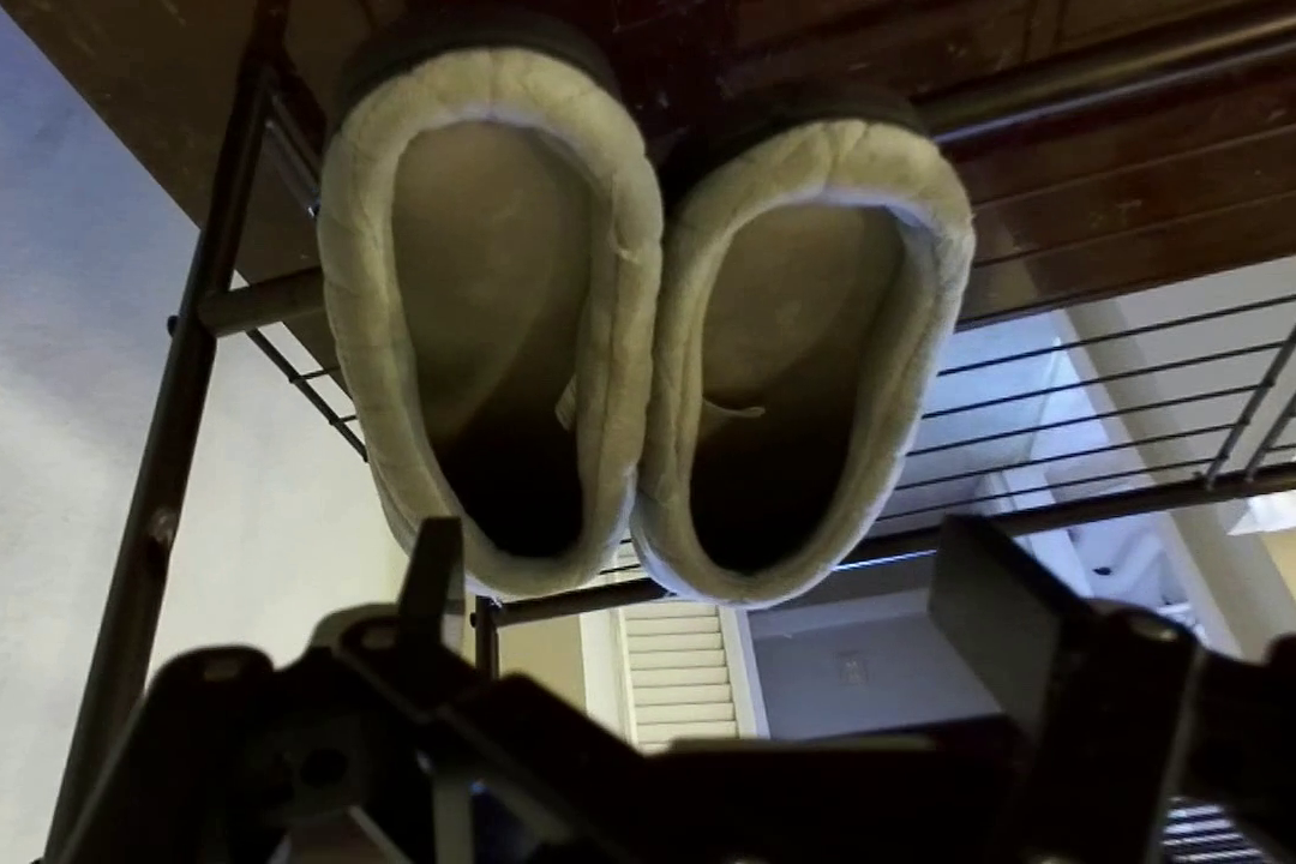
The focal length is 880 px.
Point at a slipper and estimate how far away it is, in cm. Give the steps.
Pixel: (487, 184)
Edge pixels: (326, 293), (654, 309)
Size in the image = sqrt((654 - 326)^2 + (309 - 293)^2) = 328 px
Actual size: about 8.6 cm
Distance from the camera = focal length * actual size / size in the image = 880 * 8.6 / 328 = 23.1 cm
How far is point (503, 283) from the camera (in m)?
0.248
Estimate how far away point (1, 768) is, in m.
0.568
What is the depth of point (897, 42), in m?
0.384
